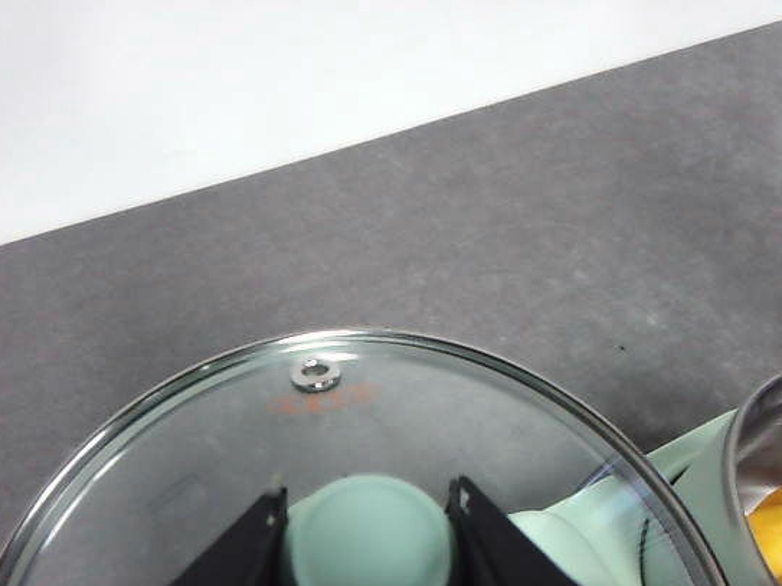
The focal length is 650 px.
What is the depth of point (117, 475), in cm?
15.3
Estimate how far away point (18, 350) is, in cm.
44.5
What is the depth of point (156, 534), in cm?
14.8
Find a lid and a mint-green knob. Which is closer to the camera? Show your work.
Lid: at (306, 411), depth: about 16.5 cm
Mint-green knob: at (369, 543), depth: about 10.5 cm
Depths: 10.5 < 16.5
Closer: mint-green knob
